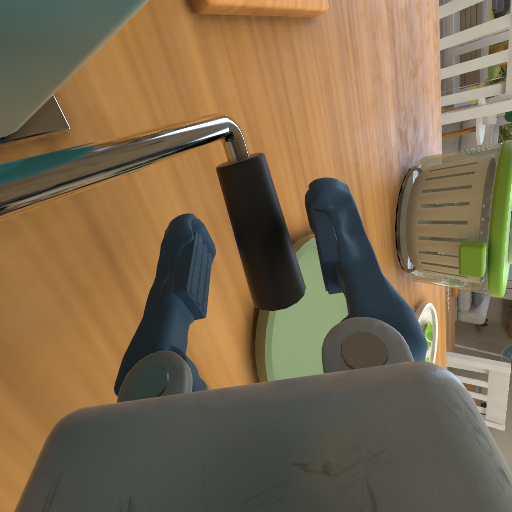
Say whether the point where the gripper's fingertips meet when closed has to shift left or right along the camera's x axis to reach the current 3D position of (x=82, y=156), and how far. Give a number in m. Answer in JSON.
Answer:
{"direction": "left", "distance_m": 0.033}

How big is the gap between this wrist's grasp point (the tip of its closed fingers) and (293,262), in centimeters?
2.3

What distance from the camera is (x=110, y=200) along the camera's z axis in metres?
0.166

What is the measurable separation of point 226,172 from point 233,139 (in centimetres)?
1.1

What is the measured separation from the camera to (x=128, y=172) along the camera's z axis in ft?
0.220

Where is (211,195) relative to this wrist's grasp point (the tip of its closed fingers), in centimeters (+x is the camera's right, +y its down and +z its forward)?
(-3.3, -3.0, 9.5)

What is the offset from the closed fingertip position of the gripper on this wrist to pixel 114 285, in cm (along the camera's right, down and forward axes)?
(-8.1, 3.1, 4.9)

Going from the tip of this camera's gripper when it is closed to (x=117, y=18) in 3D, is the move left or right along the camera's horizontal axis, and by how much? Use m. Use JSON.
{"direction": "left", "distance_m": 0.023}

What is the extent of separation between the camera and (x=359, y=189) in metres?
0.401

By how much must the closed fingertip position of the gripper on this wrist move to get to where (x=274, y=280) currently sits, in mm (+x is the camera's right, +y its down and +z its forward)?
(7, 23, -9)

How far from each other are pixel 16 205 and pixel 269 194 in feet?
0.238

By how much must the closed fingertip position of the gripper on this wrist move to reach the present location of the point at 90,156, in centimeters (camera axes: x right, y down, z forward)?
(-3.2, -0.5, -6.5)

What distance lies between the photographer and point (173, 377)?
0.235 feet

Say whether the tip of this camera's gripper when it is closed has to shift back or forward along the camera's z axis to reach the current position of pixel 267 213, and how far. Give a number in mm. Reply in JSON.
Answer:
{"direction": "back", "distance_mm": 17}

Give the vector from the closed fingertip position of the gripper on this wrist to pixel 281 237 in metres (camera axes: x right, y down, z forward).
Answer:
(0.009, 0.007, -0.012)

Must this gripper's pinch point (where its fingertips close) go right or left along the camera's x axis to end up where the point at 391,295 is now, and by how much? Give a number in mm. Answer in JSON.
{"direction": "right", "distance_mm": 32}

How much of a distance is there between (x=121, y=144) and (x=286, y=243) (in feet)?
0.217

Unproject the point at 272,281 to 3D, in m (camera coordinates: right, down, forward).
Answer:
(0.006, 0.010, 0.113)

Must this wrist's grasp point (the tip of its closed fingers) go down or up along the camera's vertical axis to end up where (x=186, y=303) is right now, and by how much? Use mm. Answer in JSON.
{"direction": "down", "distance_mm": 30}

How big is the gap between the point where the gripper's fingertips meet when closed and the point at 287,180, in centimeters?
17.3
